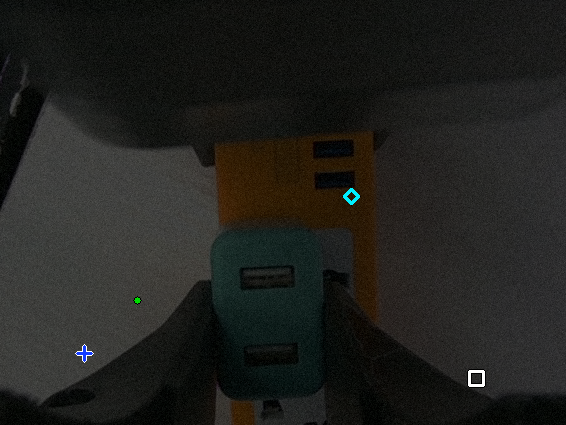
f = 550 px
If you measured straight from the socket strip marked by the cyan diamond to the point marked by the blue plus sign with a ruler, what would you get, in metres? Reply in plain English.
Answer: About 0.127 m apart.
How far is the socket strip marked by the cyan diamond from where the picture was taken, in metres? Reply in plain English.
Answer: About 0.163 m from the camera.
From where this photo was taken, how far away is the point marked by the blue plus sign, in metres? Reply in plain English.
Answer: It's about 0.215 m away.
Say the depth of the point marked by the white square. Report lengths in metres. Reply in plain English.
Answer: That's 0.208 m.
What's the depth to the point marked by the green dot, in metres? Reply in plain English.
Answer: 0.211 m, roughly.
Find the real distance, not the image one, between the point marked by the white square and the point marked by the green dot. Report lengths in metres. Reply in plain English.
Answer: Estimated: 0.133 m.
